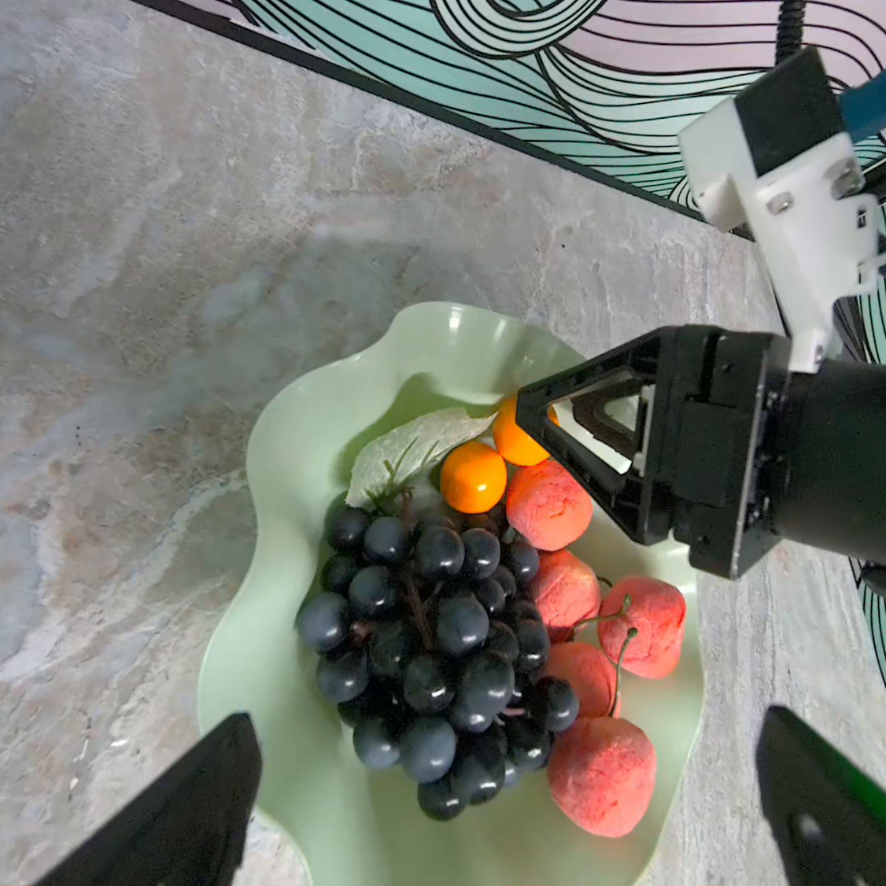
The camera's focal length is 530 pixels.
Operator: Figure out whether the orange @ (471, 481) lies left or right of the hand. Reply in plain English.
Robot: To bring the tool in line with the orange @ (471, 481), nudge it left.
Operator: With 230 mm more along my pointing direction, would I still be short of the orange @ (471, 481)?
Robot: No.
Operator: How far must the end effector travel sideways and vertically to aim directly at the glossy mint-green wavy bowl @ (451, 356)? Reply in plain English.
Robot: Pointing the fingers straight at the glossy mint-green wavy bowl @ (451, 356) calls for a shift of 23 mm left and 12 mm up.
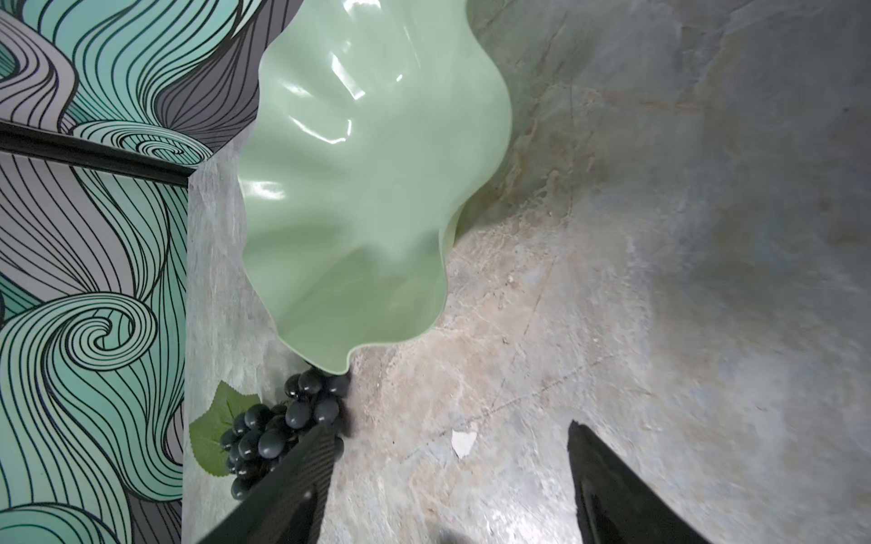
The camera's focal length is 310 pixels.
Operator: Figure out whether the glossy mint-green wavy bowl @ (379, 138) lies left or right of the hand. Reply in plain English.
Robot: To bring the tool in line with the glossy mint-green wavy bowl @ (379, 138), nudge it left.
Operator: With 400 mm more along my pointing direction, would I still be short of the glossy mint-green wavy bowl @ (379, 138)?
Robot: No.
